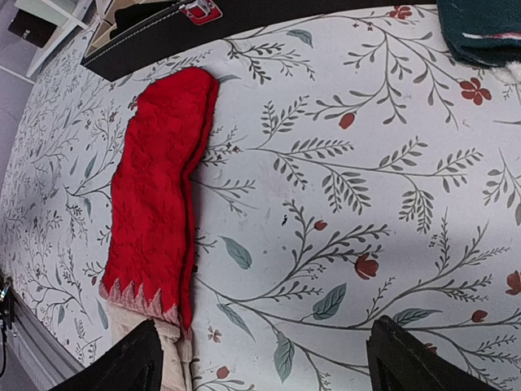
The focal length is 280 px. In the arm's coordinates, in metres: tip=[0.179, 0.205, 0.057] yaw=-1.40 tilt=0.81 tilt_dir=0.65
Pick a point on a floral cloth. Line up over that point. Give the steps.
Floral cloth: pixel (356, 178)
Going straight down, the gripper lands at: (305, 314)
Gap right in the image: about 0.032 m
Gap up in the image: about 0.070 m
Image right, in the arm's axes = (cos(yaw), sin(yaw)) = (cos(-1.40), sin(-1.40)) = (0.170, -0.985)
Image up, in the arm's axes = (-sin(yaw), cos(yaw)) = (0.985, 0.170)
Move = gap right * image right + gap up * image up = 0.032 * (0.170, -0.985) + 0.070 * (0.985, 0.170) = (0.074, -0.020) m
Goal = tip + move = (0.179, 0.205) + (0.074, -0.020) = (0.253, 0.185) m
Distance to move = sqrt(0.074^2 + (-0.020)^2) = 0.077 m
Already lined up (within 0.02 m)? 0.077 >= 0.02, so no
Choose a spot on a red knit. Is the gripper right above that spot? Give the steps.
Red knit: pixel (151, 252)
Going straight down, the gripper lands at: (305, 314)
Gap right in the image: about -0.096 m
Gap up in the image: about 0.035 m
Image right, in the arm's axes = (cos(yaw), sin(yaw)) = (cos(-1.40), sin(-1.40)) = (0.170, -0.985)
Image up, in the arm's axes = (-sin(yaw), cos(yaw)) = (0.985, 0.170)
Move = gap right * image right + gap up * image up = -0.096 * (0.170, -0.985) + 0.035 * (0.985, 0.170) = (0.018, 0.101) m
Goal = tip + move = (0.179, 0.205) + (0.018, 0.101) = (0.197, 0.306) m
Distance to move = sqrt(0.018^2 + 0.101^2) = 0.103 m
Lined up (within 0.02 m)? 0.103 >= 0.02, so no
